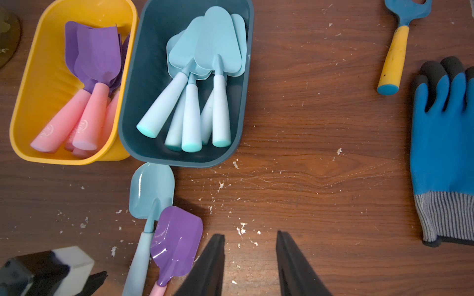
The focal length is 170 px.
Gripper needs clearance from the light-blue shovels located at (215, 46). Right or left?
=> right
To place the yellow bin located at (49, 77) at the horizontal centre of the image, should we move it left or right?
=> right
When the light-blue shovels located at (215, 46) is moved to the purple shovels located at (97, 51), does it go right or left in the photo?
=> left
